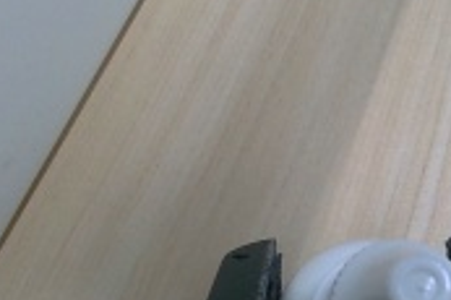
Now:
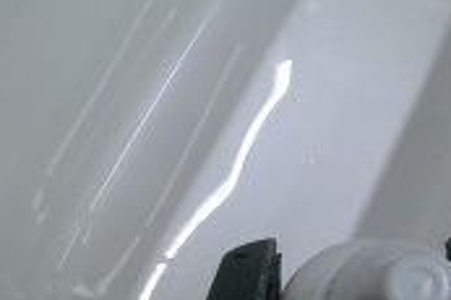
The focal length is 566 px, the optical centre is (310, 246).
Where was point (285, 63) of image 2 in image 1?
out of view
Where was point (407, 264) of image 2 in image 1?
moved
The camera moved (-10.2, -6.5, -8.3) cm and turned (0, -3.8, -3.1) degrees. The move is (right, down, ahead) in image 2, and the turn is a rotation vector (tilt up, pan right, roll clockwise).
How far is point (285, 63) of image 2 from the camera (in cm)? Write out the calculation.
Same point in image 1: out of view, so can't triangulate
Estimated depth ≈ 26.8 cm
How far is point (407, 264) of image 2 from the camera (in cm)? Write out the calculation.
Same point in image 1: it moved, so can't triangulate
Estimated depth ≈ 7.6 cm
